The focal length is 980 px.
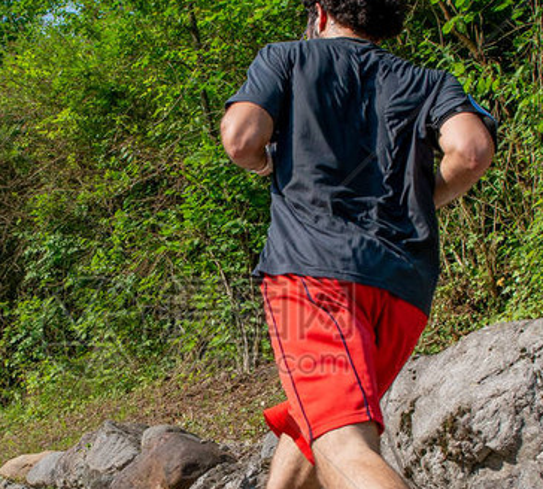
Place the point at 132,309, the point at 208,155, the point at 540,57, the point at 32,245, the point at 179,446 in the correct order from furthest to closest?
the point at 32,245 > the point at 132,309 > the point at 208,155 > the point at 540,57 > the point at 179,446

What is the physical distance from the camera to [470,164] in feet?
8.92

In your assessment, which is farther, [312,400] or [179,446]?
[179,446]

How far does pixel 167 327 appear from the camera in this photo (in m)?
9.51

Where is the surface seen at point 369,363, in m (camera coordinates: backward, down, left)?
(-2.54, 0.31, -0.25)

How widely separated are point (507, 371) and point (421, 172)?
4.76 feet

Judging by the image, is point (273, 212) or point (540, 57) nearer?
point (273, 212)

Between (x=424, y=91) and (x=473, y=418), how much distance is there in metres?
1.60

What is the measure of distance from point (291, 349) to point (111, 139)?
8991mm

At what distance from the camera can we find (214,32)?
29.3ft

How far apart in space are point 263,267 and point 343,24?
85cm

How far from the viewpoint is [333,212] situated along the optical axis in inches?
109

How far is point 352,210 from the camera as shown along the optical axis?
110 inches

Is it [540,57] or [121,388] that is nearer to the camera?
[540,57]

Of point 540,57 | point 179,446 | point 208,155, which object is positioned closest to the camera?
point 179,446

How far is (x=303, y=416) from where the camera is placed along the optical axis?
8.27ft

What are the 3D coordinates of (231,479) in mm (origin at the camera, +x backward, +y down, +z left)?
(-4967, 1209, 202)

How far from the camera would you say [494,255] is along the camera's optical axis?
20.7 ft

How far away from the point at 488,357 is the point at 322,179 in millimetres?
1638

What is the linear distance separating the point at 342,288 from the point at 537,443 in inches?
62.1

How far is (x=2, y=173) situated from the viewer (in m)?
12.6

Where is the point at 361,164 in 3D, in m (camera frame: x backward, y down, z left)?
(-2.85, -0.22, -0.25)

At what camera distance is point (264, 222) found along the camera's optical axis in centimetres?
871
